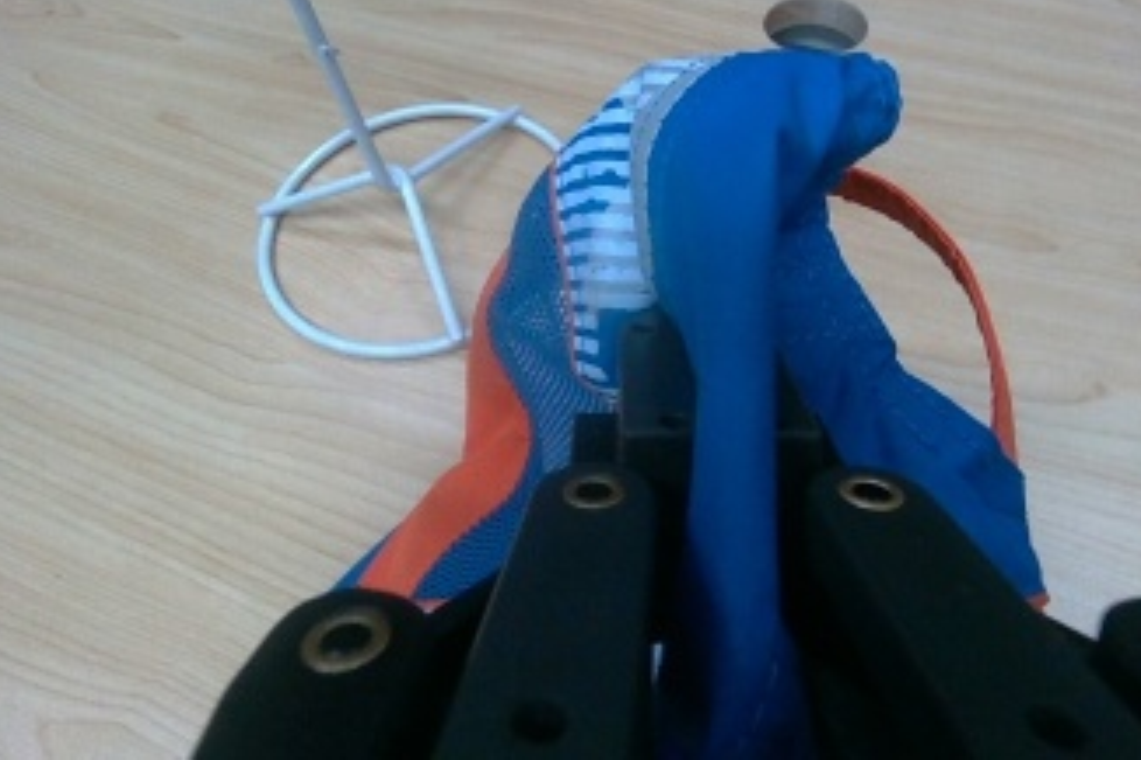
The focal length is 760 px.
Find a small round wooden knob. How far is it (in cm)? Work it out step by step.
Pixel: (813, 19)
Edge pixels: (764, 22), (866, 22)
Span in the image = 866 - 764 = 102 px
True span ≈ 4.9 cm
Distance = focal length × true span / span in the image = 760 × 4.9 / 102 = 36.5 cm
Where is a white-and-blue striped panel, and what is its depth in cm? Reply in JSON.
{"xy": [607, 218], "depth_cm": 11.4}
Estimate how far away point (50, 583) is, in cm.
24.8
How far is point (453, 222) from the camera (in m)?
0.322
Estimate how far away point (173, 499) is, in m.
0.261
